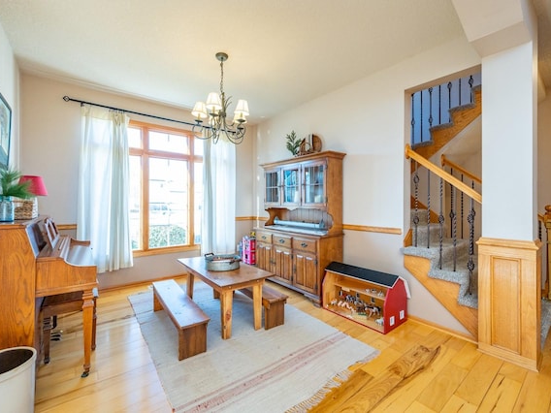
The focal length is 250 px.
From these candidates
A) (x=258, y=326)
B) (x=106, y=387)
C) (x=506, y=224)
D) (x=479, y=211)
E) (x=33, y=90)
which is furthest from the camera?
(x=479, y=211)

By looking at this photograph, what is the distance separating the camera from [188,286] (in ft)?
10.2

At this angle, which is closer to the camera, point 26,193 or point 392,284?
point 26,193

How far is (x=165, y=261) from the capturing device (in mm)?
4098

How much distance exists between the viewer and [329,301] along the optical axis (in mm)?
3147

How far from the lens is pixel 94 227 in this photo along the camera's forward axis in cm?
333

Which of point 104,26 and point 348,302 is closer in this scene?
point 104,26

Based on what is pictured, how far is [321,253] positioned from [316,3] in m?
2.51

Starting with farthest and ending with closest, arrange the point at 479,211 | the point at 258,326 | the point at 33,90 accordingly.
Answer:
the point at 479,211, the point at 33,90, the point at 258,326

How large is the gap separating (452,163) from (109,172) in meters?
4.73

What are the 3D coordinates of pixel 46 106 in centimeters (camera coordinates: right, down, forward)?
(-297, -130, 313)

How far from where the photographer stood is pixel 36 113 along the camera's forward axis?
3.08 m

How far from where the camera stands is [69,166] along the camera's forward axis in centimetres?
329

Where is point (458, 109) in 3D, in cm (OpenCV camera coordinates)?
(239, -128, 342)

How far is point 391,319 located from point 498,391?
89cm

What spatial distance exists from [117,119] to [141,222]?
155 cm

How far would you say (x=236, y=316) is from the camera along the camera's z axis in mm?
2846

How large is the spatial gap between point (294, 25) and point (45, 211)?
12.1ft

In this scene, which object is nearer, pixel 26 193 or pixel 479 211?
pixel 26 193

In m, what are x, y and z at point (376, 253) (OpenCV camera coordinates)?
(1.22, 0.57, 3.10)

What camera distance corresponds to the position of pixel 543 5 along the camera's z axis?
2.09 metres

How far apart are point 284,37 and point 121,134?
2.63 meters

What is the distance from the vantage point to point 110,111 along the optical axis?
350 centimetres
